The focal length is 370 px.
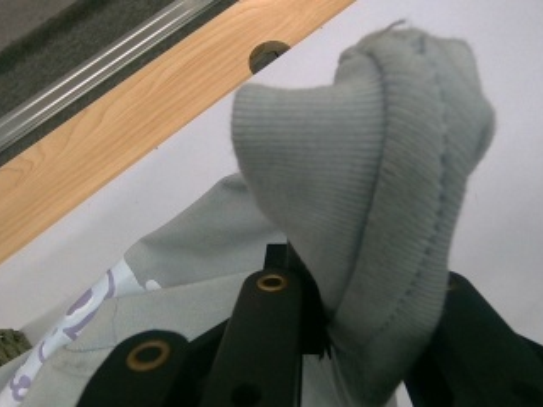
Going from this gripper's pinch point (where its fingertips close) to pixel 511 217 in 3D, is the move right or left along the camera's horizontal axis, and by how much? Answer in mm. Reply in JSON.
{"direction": "right", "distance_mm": 184}

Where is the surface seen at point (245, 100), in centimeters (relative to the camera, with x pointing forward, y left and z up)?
(6.2, 0.4, 1.7)

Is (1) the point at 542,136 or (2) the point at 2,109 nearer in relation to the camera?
(1) the point at 542,136

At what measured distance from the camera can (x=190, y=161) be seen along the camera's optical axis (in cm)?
33.7

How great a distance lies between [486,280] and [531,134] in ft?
0.456

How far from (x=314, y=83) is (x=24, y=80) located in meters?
1.138

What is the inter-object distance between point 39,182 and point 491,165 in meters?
0.417

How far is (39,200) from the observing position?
36.1 cm

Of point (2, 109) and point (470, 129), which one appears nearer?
point (470, 129)

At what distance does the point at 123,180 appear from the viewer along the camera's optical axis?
13.31 inches

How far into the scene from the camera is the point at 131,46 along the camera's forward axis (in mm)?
1134

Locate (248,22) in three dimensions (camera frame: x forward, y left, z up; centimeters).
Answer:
(39.6, 2.4, 19.4)

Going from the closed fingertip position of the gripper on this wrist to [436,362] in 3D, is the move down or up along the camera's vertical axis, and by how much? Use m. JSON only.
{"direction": "down", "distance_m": 0.019}

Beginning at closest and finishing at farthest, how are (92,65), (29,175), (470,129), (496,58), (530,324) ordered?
1. (470,129)
2. (530,324)
3. (496,58)
4. (29,175)
5. (92,65)

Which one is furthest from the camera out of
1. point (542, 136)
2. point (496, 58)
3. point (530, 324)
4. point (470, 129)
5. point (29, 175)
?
point (29, 175)

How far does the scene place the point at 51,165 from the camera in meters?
0.371

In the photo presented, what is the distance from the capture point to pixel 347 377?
0.083 meters

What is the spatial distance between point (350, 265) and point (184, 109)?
339 mm

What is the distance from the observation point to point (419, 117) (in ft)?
0.167

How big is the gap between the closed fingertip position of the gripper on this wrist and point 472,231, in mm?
237

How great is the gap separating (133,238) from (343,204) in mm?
293

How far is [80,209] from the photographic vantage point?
0.335m

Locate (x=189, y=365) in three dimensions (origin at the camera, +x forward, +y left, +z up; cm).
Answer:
(6.3, 1.4, -2.7)

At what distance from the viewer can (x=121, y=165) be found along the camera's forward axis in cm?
36.3

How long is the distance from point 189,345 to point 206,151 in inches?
11.24

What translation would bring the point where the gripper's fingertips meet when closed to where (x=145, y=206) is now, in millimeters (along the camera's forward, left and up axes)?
(217, 127, 5)
